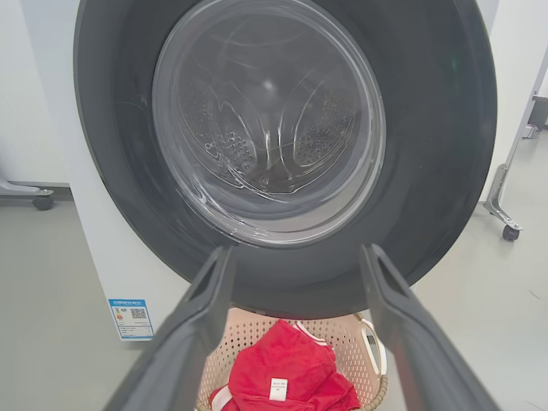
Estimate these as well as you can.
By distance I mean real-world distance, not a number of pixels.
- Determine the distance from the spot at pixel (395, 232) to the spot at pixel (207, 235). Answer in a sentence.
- distance from the spot at pixel (395, 232) to the spot at pixel (207, 235) is roughly 27.2 cm
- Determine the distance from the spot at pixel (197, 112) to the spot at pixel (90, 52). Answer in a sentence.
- distance from the spot at pixel (197, 112) to the spot at pixel (90, 52) is roughly 14.9 cm
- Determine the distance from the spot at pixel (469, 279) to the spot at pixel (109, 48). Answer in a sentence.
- distance from the spot at pixel (469, 279) to the spot at pixel (109, 48) is roughly 114.4 cm
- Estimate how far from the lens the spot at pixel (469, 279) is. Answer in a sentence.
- The camera sees the spot at pixel (469, 279) at a depth of 101.6 cm.
